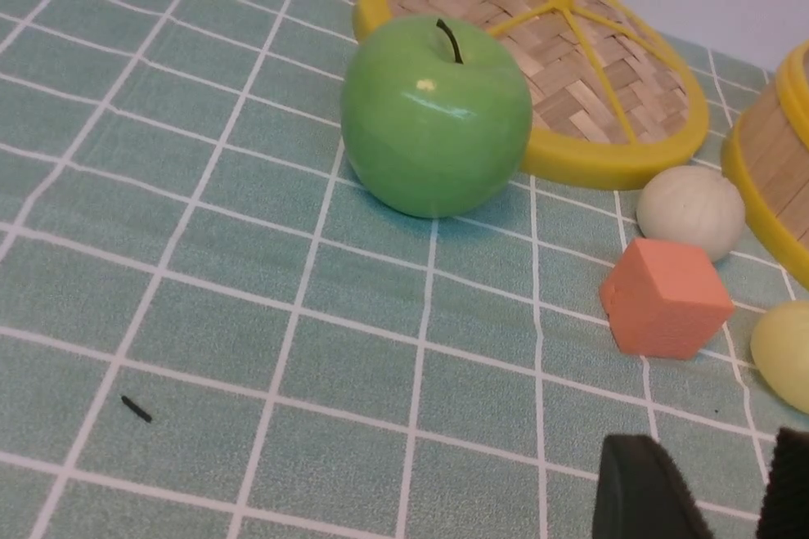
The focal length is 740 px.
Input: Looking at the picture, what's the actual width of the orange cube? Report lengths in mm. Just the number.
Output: 56
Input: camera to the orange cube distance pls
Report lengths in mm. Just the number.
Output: 295
